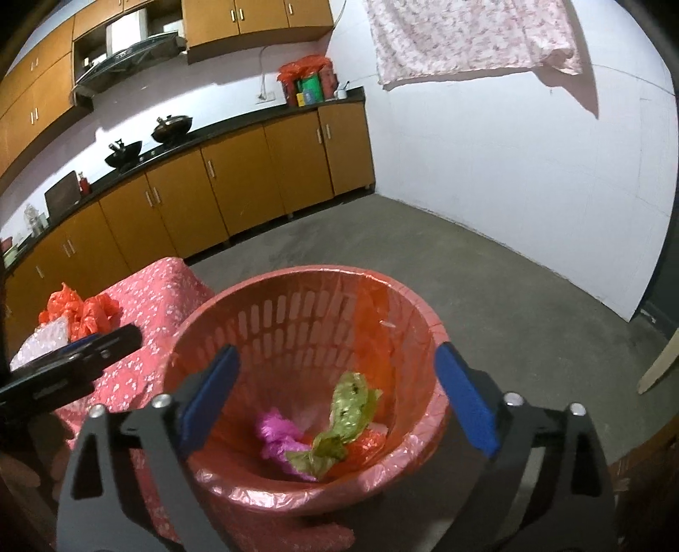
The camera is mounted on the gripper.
what depth is pixel (214, 226) at
A rough figure will do. Tell me briefly. Approximately 1.5 m.
In this picture, how far from the camera is pixel (281, 268)? A rough figure will do. Tell me briefly. 1.3 m or so.
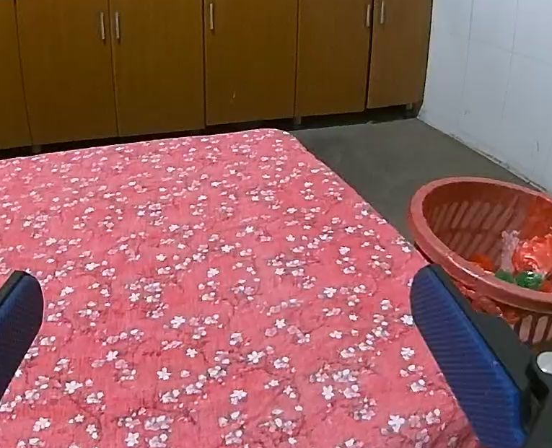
what depth is pixel (448, 73) at
A rough figure will do. Tell me briefly. Approximately 1.9 m.
In this picture, how far from the camera is pixel (174, 295)? A rough figure will do. Tell me briefly. 0.4 m or so.
